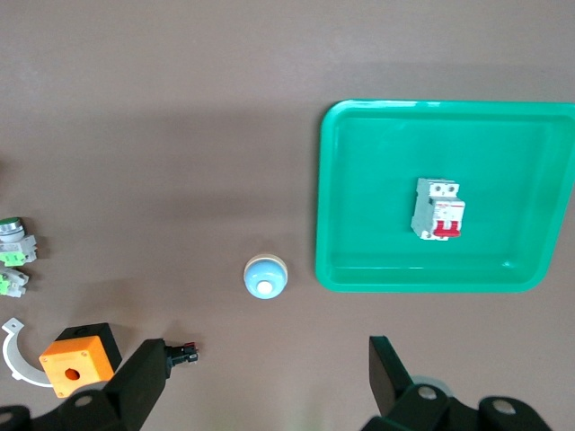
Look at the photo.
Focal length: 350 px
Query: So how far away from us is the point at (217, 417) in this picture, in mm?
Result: 616 mm.
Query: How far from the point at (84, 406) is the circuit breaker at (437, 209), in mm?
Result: 403 mm.
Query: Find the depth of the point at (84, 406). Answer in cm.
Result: 10.0 cm.
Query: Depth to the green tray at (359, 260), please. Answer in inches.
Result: 20.2 in.
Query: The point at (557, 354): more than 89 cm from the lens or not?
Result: Nope.
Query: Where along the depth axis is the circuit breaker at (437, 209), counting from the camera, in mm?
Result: 419 mm.
